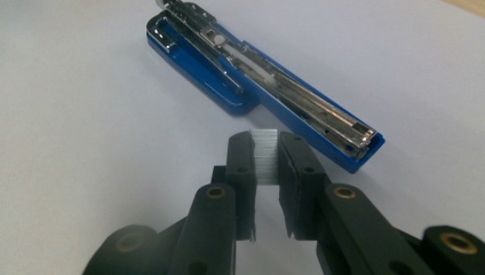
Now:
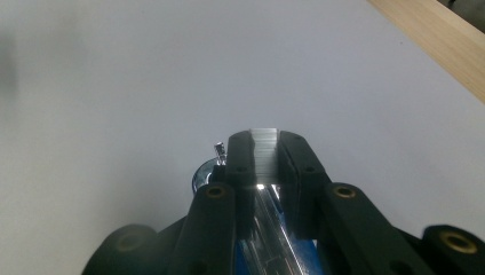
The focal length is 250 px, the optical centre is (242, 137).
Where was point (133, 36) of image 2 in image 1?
out of view
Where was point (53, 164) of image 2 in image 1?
[35, 64]
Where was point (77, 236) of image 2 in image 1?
[73, 91]
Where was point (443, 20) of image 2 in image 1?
out of view
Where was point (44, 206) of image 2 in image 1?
[39, 85]
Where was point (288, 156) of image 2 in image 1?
on the gripper
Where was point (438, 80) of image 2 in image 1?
out of view
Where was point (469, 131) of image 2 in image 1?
out of view
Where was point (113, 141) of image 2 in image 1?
[79, 39]
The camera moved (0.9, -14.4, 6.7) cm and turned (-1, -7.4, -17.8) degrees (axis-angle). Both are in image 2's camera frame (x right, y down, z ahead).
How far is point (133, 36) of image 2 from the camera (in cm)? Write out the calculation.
Same point in image 1: out of view, so can't triangulate
Estimated depth ~ 25.1 cm
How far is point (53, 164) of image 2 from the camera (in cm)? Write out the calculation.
Same point in image 1: (35, 64)
Lens distortion: small
Corrected for the turn = (35, 64) rotated by (1, 7.4, 17.8) degrees = (112, 15)
Shift in y = 15 - 164 = -149 px
Pixels from centre = 15 - 137 = -122 px
Depth = (focal length * move down - pixels from centre * move ahead) / shift = (250 * (-14.4) - (-122) * 6.7) / (-149) = (-3600 - (-817.4)) / (-149) = -2782.6 / (-149) = 18.7 cm
